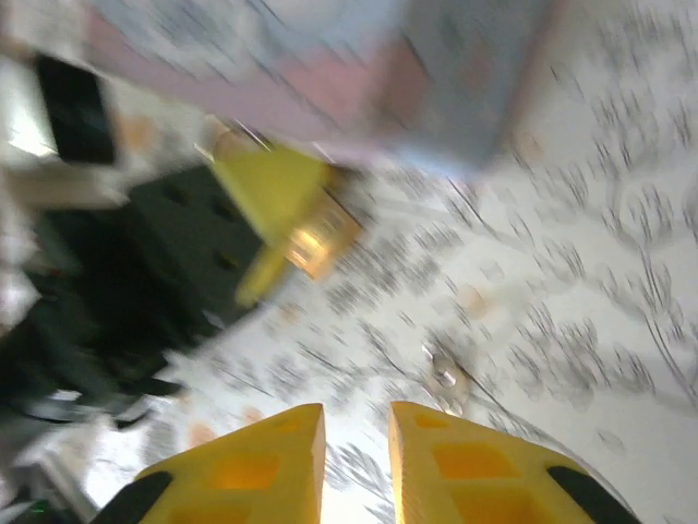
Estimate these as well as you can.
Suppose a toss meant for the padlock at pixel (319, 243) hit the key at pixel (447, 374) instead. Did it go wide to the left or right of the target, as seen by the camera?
right

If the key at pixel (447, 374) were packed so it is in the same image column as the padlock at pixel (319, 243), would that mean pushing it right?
no

